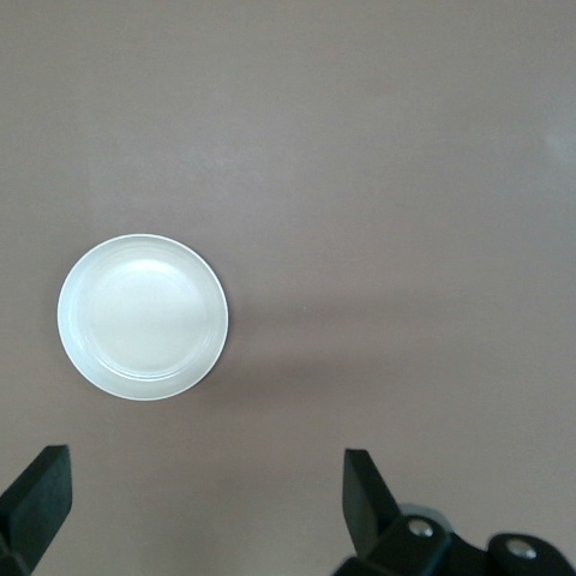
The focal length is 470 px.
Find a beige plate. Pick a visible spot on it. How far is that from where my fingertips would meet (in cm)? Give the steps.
Where the fingertips would meet: at (211, 458), depth: about 16.4 cm
Beige plate: at (142, 317), depth: about 56.1 cm
Ahead = object depth - fingertip depth = 56.1 - 16.4 = 39.7 cm
Right of the fingertips: about -10.9 cm
Down from the fingertips: about -2.7 cm
Total distance = sqrt(ahead^2 + right^2 + down^2) = sqrt(39.7^2 + (-10.9)^2 + (-2.7)^2) = 41.3 cm
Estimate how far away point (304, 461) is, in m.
0.586
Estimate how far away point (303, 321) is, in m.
0.567
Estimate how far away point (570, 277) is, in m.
0.563
